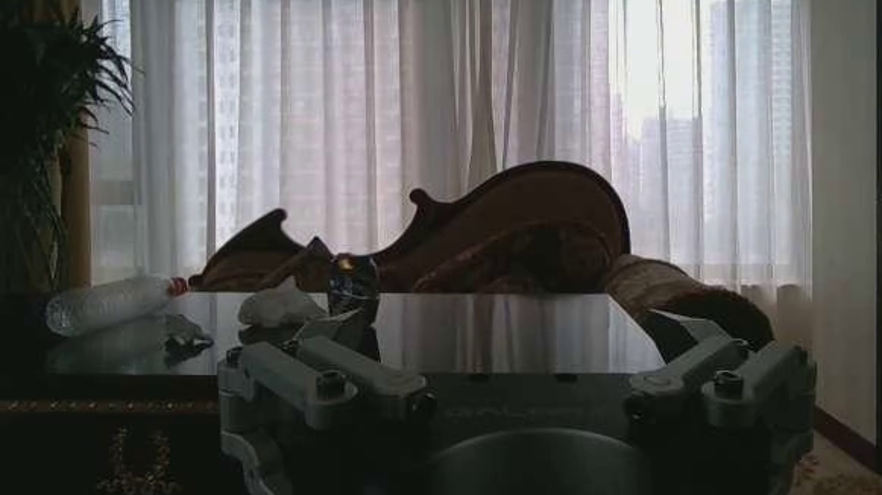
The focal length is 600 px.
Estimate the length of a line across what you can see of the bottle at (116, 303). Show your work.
True span ≈ 5.8 cm
Edges: (111, 282), (121, 321)
Span in the image = √((121 - 111)² + (321 - 282)²) = 40 px
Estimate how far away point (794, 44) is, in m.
2.850
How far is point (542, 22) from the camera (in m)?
2.881
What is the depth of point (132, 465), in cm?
63.5
